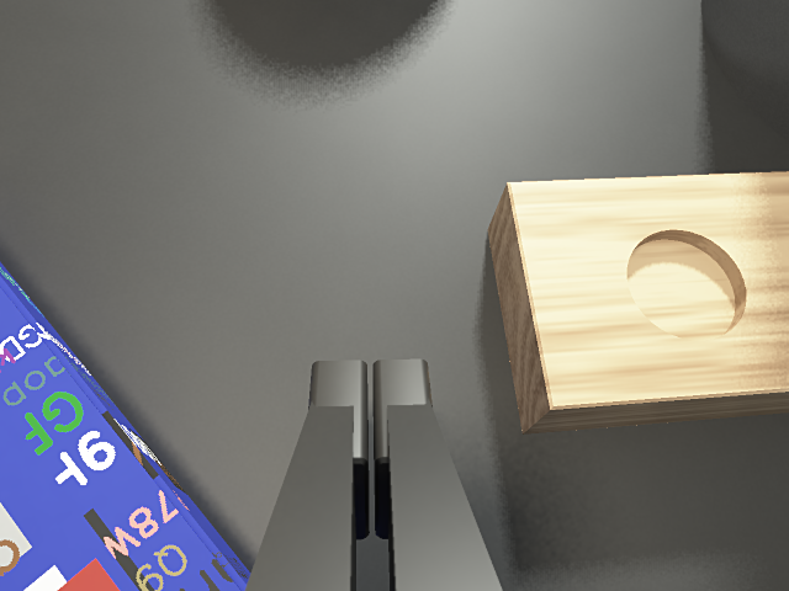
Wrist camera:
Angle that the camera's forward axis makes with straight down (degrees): 24 degrees
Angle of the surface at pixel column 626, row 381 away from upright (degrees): 90 degrees
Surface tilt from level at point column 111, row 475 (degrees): 0 degrees
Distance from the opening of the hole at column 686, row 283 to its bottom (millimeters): 4 millimetres
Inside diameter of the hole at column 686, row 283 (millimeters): 23 millimetres
